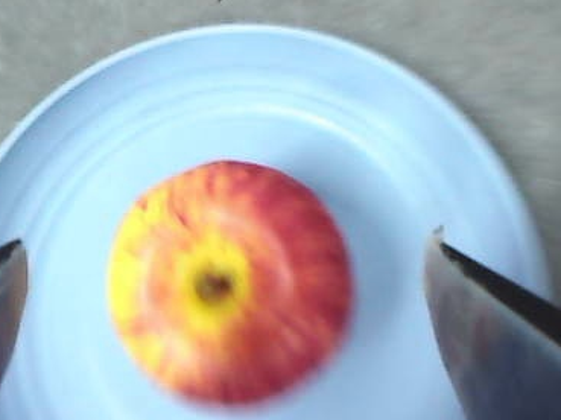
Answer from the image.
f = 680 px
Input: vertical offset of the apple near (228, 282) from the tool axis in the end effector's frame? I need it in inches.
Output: down by 1.1
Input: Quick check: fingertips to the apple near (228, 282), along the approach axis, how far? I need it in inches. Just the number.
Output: 1.3
